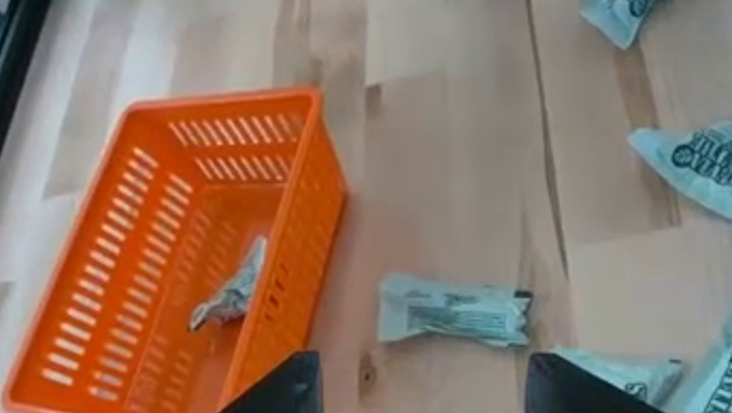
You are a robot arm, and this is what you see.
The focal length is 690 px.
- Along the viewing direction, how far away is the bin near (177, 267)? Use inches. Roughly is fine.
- 14in
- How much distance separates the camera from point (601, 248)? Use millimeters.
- 264mm
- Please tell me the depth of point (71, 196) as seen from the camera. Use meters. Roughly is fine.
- 0.41m
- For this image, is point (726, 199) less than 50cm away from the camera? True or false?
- True
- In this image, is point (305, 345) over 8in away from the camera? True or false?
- True
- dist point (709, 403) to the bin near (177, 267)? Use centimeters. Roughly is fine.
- 24cm
